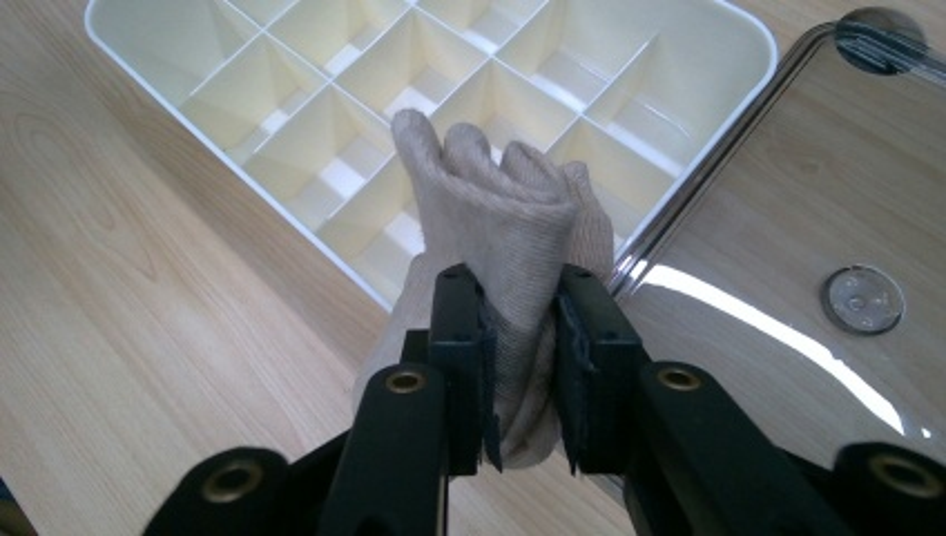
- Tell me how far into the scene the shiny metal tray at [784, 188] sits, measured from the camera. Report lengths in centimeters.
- 26.4 cm
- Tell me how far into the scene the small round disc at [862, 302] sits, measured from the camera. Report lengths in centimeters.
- 24.1 cm
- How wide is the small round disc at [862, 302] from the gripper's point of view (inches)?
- 1.5 in
